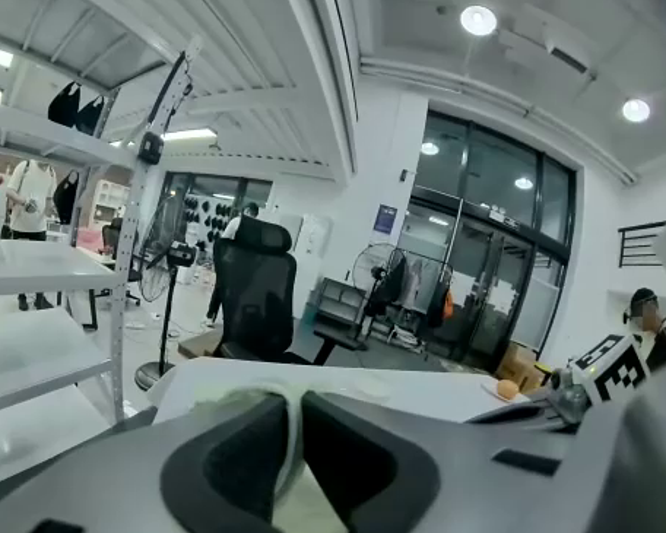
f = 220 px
What's the camera depth reading for the point at (205, 213)? Round it.
4.1 meters

Work out how far the point at (323, 267) is from the camera's viewpoint. Round it.
3.6 meters

Going by depth from the camera, is the point at (273, 320) the nearer one relative to the point at (422, 178)?
yes

What is the depth value of the point at (402, 333)? Round it.
3.5 meters

the depth at the point at (469, 135)? Round it.
3.6 meters

Tell me the distance between the camera and the point at (307, 170). Round it.
3.7 meters

